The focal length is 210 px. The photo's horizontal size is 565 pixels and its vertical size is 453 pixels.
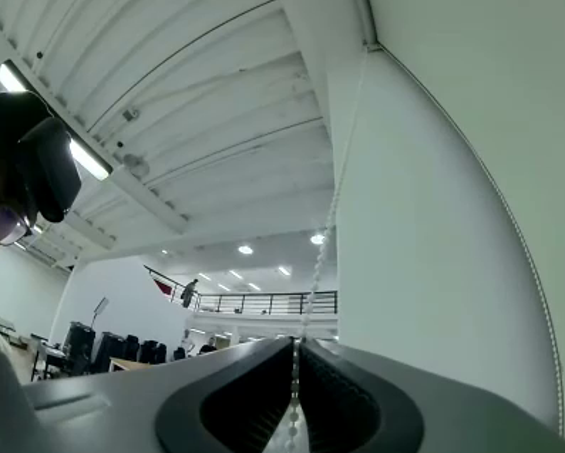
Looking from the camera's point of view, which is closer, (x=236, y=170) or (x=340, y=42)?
(x=340, y=42)

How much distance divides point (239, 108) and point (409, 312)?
1.389 meters

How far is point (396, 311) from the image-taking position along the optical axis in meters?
0.184

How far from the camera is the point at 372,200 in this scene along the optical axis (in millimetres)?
266

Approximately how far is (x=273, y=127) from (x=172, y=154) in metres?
0.843

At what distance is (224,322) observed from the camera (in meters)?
4.685

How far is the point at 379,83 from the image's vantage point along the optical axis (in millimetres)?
437

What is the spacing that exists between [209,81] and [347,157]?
1.192 m

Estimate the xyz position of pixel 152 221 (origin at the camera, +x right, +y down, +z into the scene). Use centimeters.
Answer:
(-156.0, -7.0, 242.1)

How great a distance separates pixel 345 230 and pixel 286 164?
1362 mm

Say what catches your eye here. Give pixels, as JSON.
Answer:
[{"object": "beads", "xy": [289, 448]}]

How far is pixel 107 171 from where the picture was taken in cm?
133.6

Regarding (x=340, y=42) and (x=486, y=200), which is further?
(x=340, y=42)

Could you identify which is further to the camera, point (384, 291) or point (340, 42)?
point (340, 42)

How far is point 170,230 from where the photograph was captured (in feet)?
7.566

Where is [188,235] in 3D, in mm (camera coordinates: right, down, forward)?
(-981, 90, 2175)

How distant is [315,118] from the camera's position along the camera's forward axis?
4.030 feet

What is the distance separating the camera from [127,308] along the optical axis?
11.801 ft
